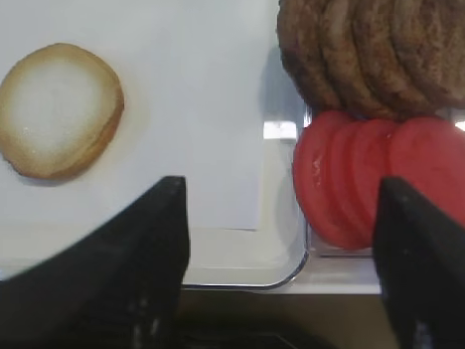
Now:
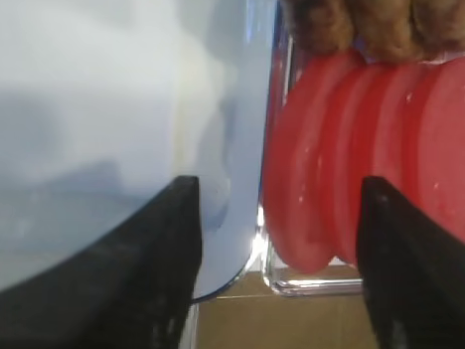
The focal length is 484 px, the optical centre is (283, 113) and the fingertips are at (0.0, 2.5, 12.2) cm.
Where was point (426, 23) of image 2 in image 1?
[375, 85]
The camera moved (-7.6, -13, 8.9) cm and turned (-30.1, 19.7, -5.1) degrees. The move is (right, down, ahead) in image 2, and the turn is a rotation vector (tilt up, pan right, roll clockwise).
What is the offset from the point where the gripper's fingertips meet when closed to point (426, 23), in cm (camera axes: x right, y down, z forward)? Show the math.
In image 1: (375, 85)
Lens distortion: small
Without the rotation = (375, 85) rotated by (30.1, -19.7, 5.1) degrees = (220, -205)
Parallax in y = -205 - 23 = -228 px
Pixels from centre = -205 - 113 = -318 px
Depth = (focal length * move down - pixels from centre * move ahead) / parallax = (484 * (-13) - (-318) * 8.9) / (-228) = (-6292 - (-2830.2)) / (-228) = -3461.8 / (-228) = 15.2 cm
Right of the camera = (x - centre x) * depth / focal length = (426 - 283) * 15.2 / 484 = 4.5 cm
Down from the camera = (y - centre y) * depth / focal length = (23 - 113) * 15.2 / 484 = -2.8 cm
Offset = (right, down, depth) - fingertips = (4.5, -2.8, 15.2) - (0.0, 2.5, 12.2) = (4.5, -5.3, 3.0) cm
Between the fingers? no
